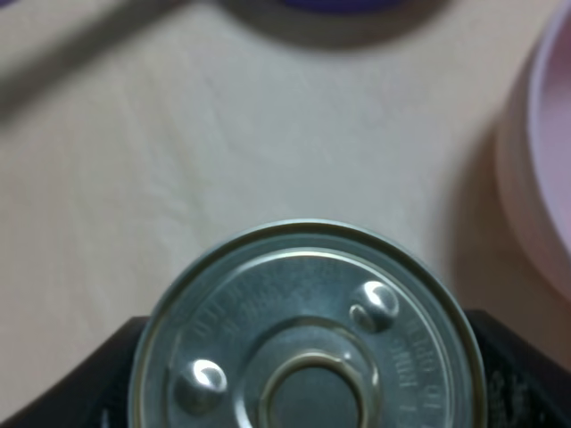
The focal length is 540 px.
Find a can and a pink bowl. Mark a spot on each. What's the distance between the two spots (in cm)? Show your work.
Can: pixel (308, 323), depth ~ 9.3 cm
Pink bowl: pixel (533, 142), depth ~ 16.0 cm
Gap in the image plane ~ 8.1 cm
Depth gap = 16.0 - 9.3 = 6.7 cm
Straight-line distance = sqrt(gap in the image plane**2 + depth gap**2) = sqrt(8.1**2 + 6.7**2) = 10.5 cm
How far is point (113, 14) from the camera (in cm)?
22.6
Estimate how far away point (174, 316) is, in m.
0.094
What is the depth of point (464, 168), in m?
0.231
